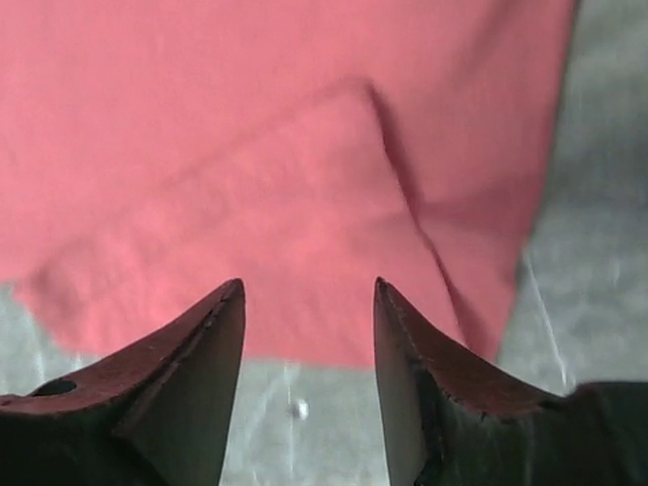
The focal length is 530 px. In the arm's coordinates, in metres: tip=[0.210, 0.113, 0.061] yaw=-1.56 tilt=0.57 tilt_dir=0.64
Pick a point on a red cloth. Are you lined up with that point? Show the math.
Red cloth: pixel (149, 105)
Going straight down, the gripper lands at: (364, 223)
Gap right in the image ≈ -0.088 m
Gap up in the image ≈ 0.038 m
Image right, in the arm's axes = (cos(yaw), sin(yaw)) = (cos(-1.56), sin(-1.56)) = (0.011, -1.000)
Image up, in the arm's axes = (-sin(yaw), cos(yaw)) = (1.000, 0.011)
Move = gap right × image right + gap up × image up = -0.088 × (0.011, -1.000) + 0.038 × (1.000, 0.011) = (0.037, 0.088) m
Target = tip + move = (0.210, 0.113) + (0.037, 0.088) = (0.247, 0.201) m
Length of the move = √(0.037² + 0.088²) = 0.095 m
Lined up (within 0.02 m)? 0.095 ≥ 0.02, so no
